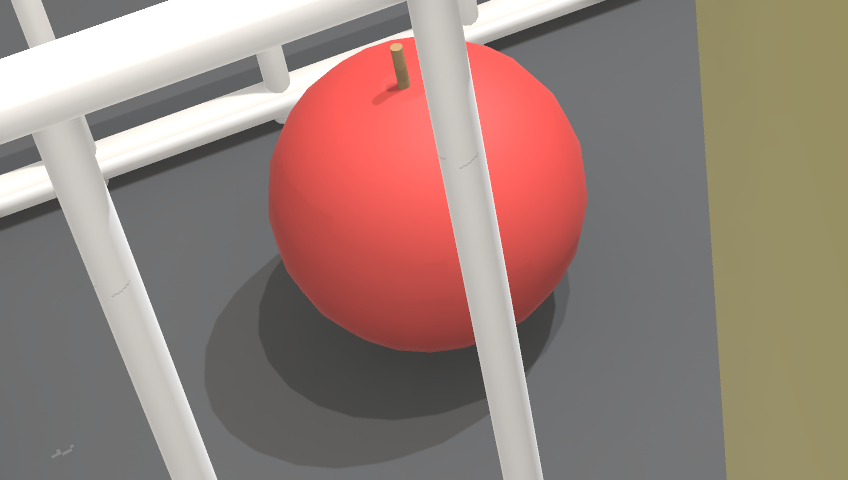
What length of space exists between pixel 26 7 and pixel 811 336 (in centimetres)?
24.5

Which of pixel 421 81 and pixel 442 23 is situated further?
pixel 421 81

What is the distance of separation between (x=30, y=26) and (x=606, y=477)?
16.3cm

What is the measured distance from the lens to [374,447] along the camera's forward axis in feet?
1.345

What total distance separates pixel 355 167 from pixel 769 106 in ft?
0.536

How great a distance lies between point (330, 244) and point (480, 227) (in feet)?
0.389

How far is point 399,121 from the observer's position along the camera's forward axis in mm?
387

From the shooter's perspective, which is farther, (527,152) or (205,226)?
(205,226)

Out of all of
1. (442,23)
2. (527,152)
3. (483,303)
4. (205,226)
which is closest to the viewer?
(442,23)

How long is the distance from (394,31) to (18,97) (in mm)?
276

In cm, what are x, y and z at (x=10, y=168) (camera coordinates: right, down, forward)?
(-10.3, -1.8, 48.8)

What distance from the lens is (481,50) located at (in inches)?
15.95

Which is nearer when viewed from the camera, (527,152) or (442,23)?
(442,23)

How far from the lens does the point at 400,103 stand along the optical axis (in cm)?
38.9

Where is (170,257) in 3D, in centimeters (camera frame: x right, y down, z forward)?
(-5.9, 0.4, 45.8)

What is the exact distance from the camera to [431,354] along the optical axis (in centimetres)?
42.5

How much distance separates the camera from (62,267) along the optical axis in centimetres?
46.1

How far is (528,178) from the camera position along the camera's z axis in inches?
15.29

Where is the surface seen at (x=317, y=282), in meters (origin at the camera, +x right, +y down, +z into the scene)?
(-0.022, 0.009, 0.398)

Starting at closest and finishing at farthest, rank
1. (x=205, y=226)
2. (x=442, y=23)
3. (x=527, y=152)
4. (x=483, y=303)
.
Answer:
(x=442, y=23), (x=483, y=303), (x=527, y=152), (x=205, y=226)

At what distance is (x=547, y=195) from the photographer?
0.391 meters

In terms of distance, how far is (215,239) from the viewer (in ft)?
1.508

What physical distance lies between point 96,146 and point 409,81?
0.364ft
